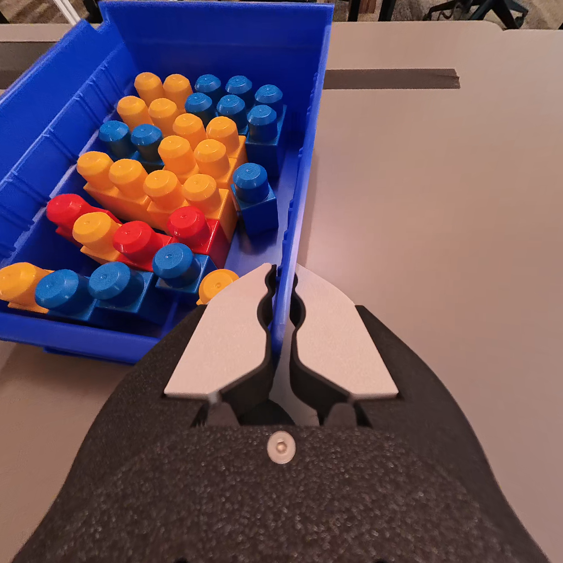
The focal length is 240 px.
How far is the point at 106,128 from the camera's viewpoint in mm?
206

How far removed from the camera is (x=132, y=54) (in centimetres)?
23.9

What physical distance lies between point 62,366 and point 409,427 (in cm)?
24.4

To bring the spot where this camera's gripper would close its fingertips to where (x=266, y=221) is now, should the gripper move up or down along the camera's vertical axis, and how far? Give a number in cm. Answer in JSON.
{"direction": "up", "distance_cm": 4.4}

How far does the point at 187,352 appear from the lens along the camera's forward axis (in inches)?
2.95

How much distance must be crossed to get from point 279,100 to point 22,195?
218mm

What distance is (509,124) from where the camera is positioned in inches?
11.08

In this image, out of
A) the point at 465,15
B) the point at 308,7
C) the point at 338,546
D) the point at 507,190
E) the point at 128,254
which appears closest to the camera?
the point at 338,546

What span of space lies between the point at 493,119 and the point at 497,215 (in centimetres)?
15.1

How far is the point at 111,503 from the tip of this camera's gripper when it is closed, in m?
0.12

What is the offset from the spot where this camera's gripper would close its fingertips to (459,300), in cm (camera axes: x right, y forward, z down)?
(14.8, 5.3, 2.4)

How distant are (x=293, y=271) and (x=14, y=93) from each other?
23.0 centimetres

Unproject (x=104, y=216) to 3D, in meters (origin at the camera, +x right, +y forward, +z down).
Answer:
(-0.125, 0.167, -0.046)

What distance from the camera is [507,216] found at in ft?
0.75

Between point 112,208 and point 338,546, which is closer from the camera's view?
point 338,546

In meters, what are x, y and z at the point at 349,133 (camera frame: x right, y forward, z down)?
(0.082, 0.283, -0.177)

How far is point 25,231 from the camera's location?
0.17 m

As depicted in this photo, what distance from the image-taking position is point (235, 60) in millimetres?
230

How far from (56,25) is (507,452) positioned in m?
0.84

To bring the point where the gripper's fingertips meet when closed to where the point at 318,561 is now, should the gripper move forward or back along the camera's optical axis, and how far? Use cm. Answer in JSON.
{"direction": "back", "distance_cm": 10.7}

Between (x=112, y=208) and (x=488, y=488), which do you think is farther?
(x=112, y=208)

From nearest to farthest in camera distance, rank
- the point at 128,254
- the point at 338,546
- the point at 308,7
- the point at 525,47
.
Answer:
the point at 338,546 < the point at 128,254 < the point at 308,7 < the point at 525,47

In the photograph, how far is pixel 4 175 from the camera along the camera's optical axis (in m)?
0.16

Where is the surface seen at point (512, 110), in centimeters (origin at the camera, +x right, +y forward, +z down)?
(28.5, 29.1, -21.0)

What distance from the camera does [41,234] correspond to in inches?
7.07

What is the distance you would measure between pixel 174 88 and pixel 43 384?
283 millimetres
